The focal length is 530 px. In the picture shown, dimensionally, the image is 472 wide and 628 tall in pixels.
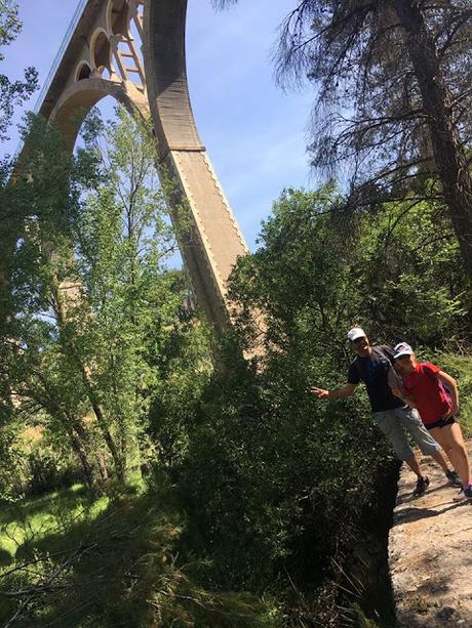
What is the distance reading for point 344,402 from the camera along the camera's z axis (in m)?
6.27

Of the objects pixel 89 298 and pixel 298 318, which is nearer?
pixel 298 318

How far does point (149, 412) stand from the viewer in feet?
29.0

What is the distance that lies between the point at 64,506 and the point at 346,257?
25.2 ft

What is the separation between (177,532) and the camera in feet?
19.7

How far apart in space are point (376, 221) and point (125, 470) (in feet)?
19.8

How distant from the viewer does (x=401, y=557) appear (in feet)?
12.1

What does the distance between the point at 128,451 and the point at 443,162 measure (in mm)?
7022

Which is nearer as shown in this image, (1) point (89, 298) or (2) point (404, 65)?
(2) point (404, 65)

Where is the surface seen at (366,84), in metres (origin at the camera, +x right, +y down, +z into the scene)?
(1.47, -2.59, 5.99)

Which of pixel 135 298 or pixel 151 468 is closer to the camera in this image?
pixel 151 468

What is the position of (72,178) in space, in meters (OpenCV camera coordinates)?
(-2.82, -2.34, 9.17)

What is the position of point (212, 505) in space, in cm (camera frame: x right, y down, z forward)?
(-28, 229, 636)

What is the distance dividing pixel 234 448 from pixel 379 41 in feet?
16.4

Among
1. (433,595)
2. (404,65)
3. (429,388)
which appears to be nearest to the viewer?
(433,595)

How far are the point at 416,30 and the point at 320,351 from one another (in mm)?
3918

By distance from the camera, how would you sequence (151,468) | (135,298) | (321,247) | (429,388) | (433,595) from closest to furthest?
(433,595) < (429,388) < (321,247) < (151,468) < (135,298)

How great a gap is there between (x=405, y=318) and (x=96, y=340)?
17.5ft

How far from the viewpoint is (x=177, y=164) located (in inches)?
625

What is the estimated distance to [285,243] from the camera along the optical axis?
791 cm

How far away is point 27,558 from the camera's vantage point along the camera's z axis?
5633mm

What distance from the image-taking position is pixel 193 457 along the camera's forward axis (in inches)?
277

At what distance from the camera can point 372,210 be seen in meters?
6.12
